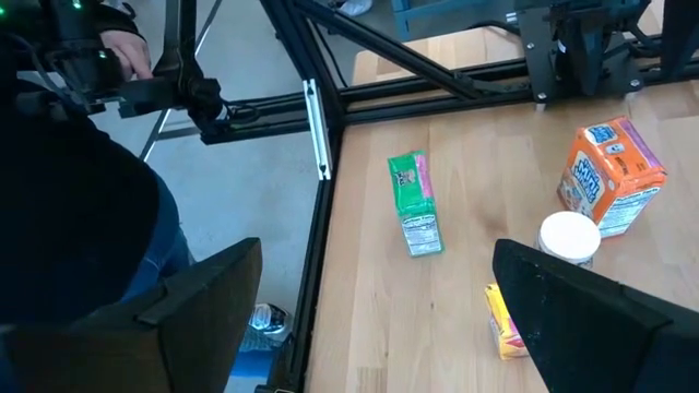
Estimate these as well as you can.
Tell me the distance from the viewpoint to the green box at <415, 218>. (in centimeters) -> Somewhere near 36 cm.
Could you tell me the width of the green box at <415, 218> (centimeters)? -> The green box at <415, 218>: about 4 cm.
